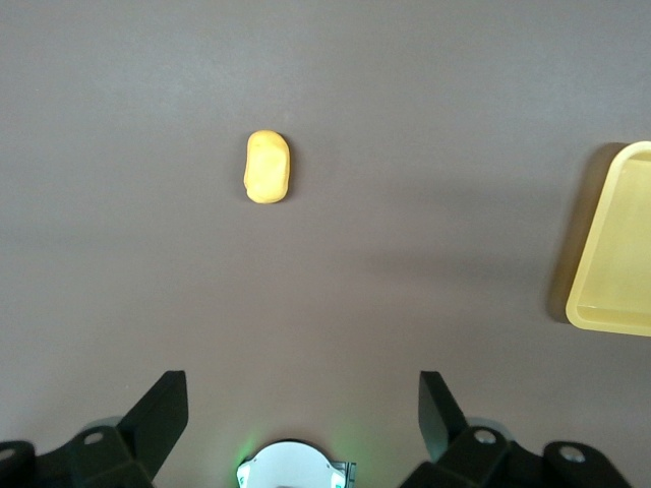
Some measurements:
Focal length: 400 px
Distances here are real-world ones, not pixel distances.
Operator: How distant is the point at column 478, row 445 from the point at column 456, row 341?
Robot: About 530 millimetres apart.
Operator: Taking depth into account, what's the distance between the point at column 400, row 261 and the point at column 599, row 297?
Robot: Close to 296 millimetres.
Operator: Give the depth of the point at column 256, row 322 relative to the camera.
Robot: It's about 610 millimetres away.
